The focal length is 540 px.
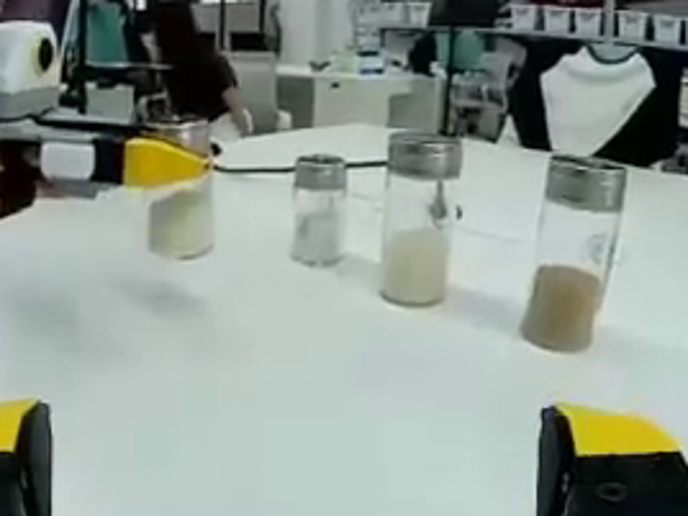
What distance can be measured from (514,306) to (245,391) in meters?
0.221

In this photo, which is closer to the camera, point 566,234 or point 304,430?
point 304,430

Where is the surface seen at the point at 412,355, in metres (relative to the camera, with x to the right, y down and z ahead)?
(0.043, 0.063, 0.340)

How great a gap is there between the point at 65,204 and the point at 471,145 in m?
0.831

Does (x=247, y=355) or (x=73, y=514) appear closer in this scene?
(x=73, y=514)

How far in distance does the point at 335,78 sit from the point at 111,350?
3476 mm

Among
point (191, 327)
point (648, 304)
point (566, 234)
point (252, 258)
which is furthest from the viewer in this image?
point (252, 258)

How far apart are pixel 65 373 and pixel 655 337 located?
397 mm

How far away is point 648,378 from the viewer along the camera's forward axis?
0.999ft

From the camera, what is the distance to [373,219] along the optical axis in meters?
0.606

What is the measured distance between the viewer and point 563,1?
443.6cm

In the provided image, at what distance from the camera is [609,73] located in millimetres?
1081

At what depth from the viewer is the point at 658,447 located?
0.090 meters

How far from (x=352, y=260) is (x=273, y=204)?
189mm

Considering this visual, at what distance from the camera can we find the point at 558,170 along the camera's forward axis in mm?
318

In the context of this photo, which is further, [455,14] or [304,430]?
[455,14]

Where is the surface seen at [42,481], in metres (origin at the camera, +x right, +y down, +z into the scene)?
(-0.060, 0.049, 0.093)

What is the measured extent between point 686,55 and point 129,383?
16.165 ft

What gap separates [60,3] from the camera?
2.409 ft

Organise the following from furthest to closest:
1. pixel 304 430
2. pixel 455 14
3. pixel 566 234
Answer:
pixel 455 14 → pixel 566 234 → pixel 304 430

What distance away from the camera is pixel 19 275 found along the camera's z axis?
39.4cm

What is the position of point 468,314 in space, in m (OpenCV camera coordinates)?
(0.092, 0.043, 0.393)

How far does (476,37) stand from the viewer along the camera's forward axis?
370.6 cm
